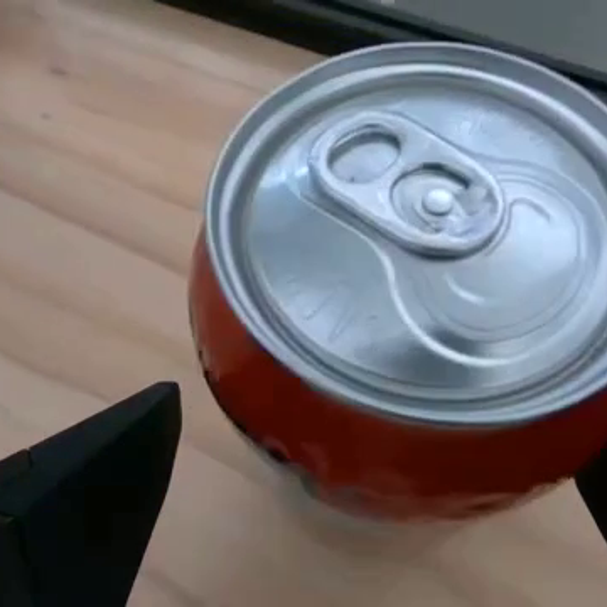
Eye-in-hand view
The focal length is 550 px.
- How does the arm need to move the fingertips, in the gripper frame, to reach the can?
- 0.4 cm to the right, 3.7 cm up, 2.9 cm back
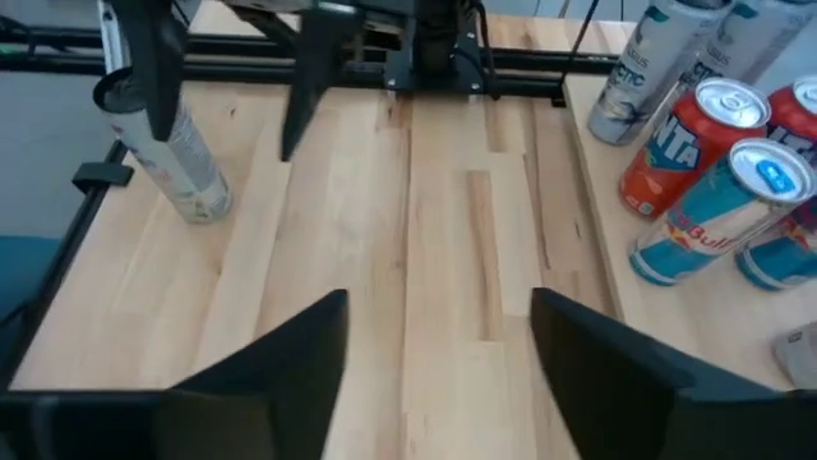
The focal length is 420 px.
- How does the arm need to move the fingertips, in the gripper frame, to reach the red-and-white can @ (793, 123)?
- 29.2 cm to the right, 2.2 cm up, 23.5 cm forward
